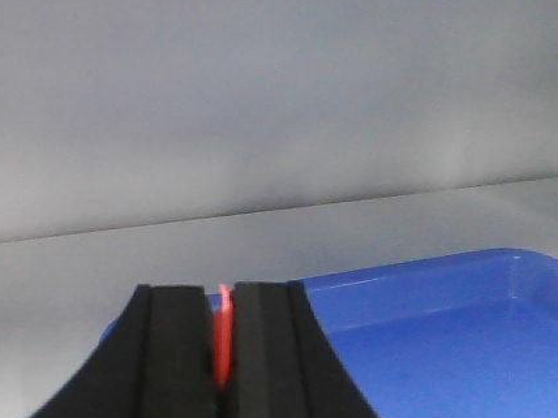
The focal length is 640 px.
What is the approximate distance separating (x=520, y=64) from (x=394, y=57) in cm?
14.6

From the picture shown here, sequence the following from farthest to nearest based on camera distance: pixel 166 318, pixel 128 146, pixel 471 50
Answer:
pixel 471 50 → pixel 128 146 → pixel 166 318

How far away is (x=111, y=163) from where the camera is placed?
1.786 ft

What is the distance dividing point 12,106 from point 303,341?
0.461 metres

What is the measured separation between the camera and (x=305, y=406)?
0.085 meters

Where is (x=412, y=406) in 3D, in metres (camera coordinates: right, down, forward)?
(0.073, 0.110, 0.376)

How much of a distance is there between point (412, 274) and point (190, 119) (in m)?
0.231

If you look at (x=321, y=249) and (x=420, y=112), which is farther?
(x=420, y=112)

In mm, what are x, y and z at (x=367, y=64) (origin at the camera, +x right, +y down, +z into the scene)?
(82, -136, 603)

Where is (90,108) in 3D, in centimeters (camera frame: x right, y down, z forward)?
(-15.6, -8.3, 51.9)

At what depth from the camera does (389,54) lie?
60.7 centimetres

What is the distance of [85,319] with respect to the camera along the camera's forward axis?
43.6 centimetres

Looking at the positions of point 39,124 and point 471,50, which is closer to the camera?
point 39,124

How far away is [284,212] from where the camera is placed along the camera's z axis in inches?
24.15

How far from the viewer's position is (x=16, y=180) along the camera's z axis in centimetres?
51.8

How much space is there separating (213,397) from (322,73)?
0.526 m

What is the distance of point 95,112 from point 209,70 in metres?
0.104

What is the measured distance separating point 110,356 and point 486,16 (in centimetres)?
62.1

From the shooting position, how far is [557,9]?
2.161 ft

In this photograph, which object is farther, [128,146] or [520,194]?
[520,194]

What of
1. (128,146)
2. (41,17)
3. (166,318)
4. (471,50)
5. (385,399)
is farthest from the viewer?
(471,50)

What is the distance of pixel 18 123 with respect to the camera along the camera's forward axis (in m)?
0.500

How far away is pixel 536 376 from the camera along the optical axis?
1.343 ft
